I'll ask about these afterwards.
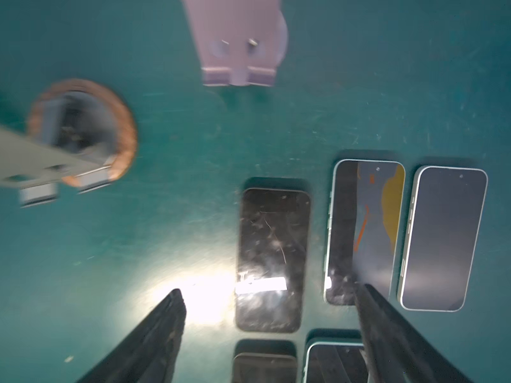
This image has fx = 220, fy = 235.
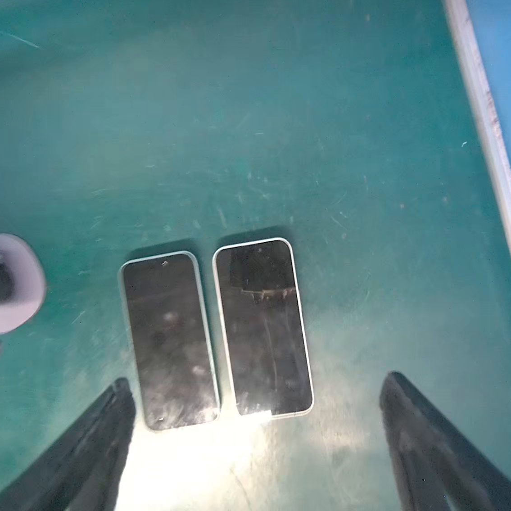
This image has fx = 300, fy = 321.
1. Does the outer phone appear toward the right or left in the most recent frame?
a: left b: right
a: left
